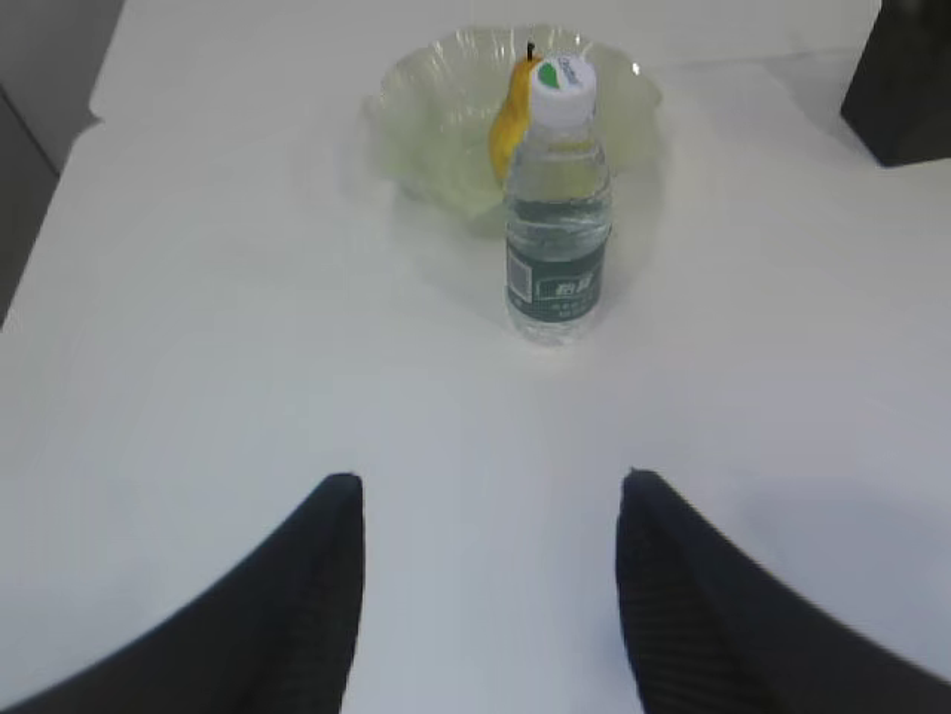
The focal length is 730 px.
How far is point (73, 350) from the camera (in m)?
0.48
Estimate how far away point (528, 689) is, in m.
0.34
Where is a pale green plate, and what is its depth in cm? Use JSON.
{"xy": [431, 115], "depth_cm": 58.2}
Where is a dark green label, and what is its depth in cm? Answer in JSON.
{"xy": [559, 290], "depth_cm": 42.0}
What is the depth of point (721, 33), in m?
0.67
